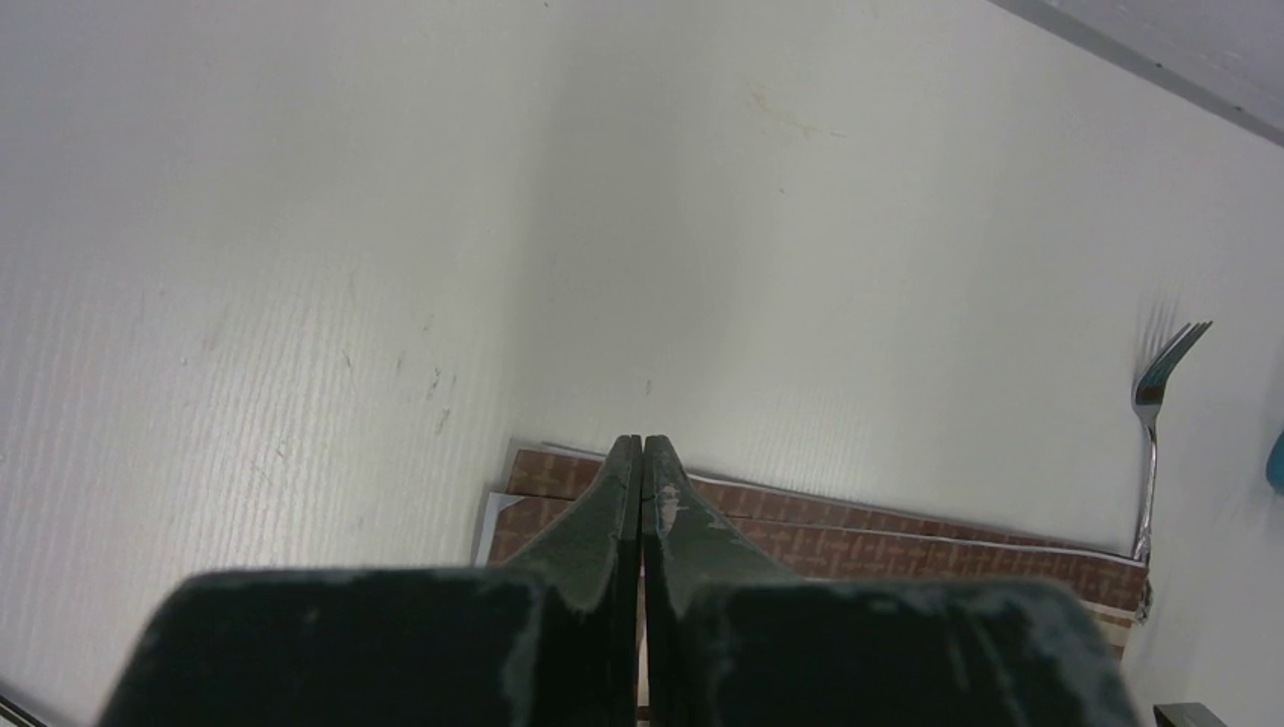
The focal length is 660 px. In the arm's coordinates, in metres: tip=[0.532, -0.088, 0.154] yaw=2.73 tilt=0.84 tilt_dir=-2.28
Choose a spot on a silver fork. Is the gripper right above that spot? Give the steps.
Silver fork: pixel (1148, 393)
Going straight down, the gripper lands at: (545, 380)
Offset right in the image: about 0.365 m
Offset up in the image: about -0.023 m
Image right, in the arm's axes = (cos(yaw), sin(yaw)) = (cos(2.73), sin(2.73)) = (-0.916, 0.400)
Image up, in the arm's axes = (-sin(yaw), cos(yaw)) = (-0.400, -0.916)
Move = offset right * image right + offset up * image up = 0.365 * (-0.916, 0.400) + (-0.023) * (-0.400, -0.916) = (-0.325, 0.167) m
Goal = tip + move = (0.532, -0.088) + (-0.325, 0.167) = (0.207, 0.079) m
Length of the move = sqrt((-0.325)^2 + 0.167^2) = 0.365 m
Lined up (within 0.02 m)? 0.365 >= 0.02, so no
